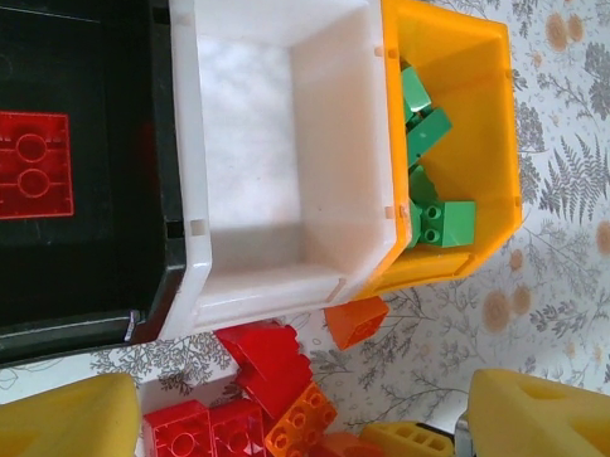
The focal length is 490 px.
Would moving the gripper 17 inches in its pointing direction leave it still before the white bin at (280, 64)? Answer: No.
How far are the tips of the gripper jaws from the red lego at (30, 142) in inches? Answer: Approximately 7.5 inches.
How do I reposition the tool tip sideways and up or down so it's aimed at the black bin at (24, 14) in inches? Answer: Left: 5.4 inches, then up: 2.2 inches.
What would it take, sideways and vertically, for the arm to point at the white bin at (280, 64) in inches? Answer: Left: 0.5 inches, then up: 0.8 inches.
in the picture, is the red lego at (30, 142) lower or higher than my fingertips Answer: Higher.
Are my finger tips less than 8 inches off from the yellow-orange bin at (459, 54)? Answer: No.
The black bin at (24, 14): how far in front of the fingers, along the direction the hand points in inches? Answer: Approximately 7.5 inches.
